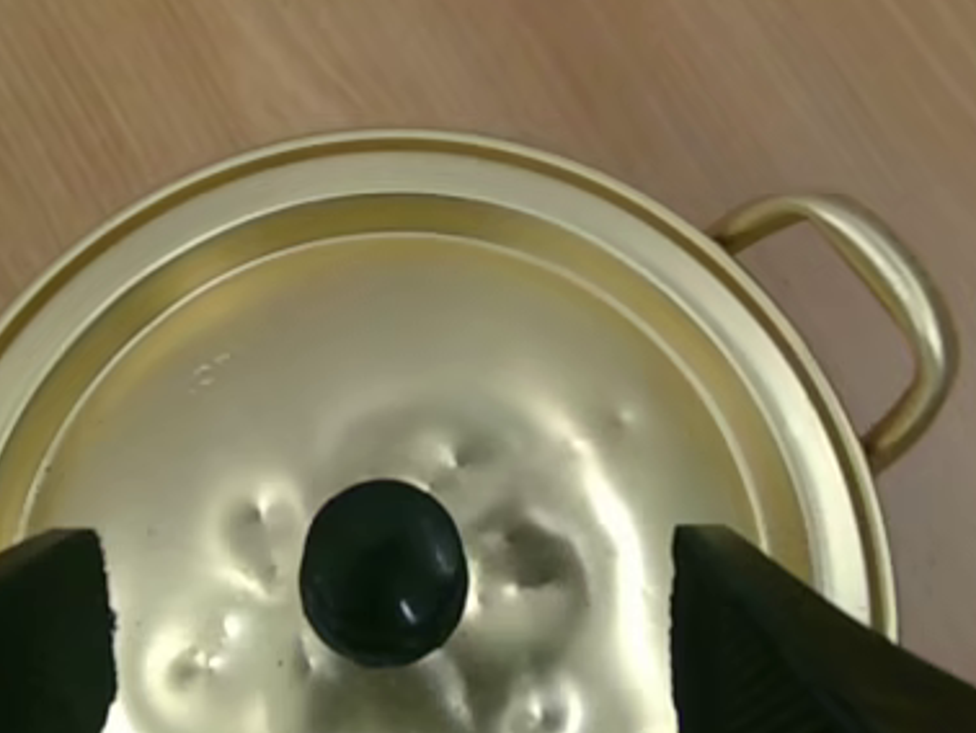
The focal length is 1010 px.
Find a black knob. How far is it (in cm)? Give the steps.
Position in the image: (380, 574)
Edges: (384, 478), (384, 667)
Size in pixels = 667 - 478 = 189 px
Physical size ~ 3.0 cm
Depth = focal length * physical size / size in pixels = 1010 * 3.0 / 189 = 16.0 cm
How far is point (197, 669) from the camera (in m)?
0.16
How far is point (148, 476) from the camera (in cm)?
17.6
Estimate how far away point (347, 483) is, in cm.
17.4
